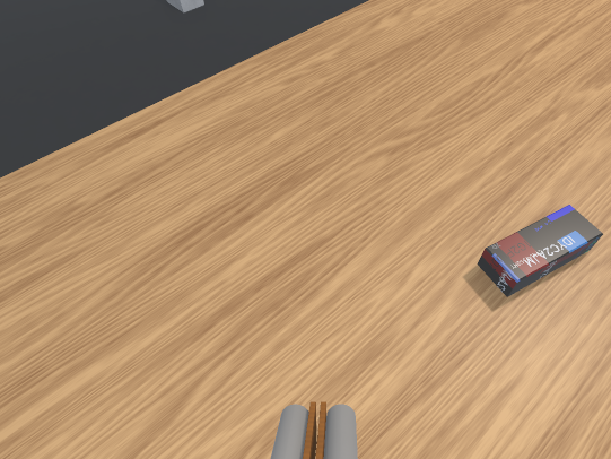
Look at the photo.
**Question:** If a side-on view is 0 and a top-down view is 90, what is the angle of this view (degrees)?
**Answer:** 51

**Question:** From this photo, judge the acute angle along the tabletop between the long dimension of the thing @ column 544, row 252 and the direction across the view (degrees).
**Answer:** 27

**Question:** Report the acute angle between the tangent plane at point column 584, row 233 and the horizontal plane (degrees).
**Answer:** 0

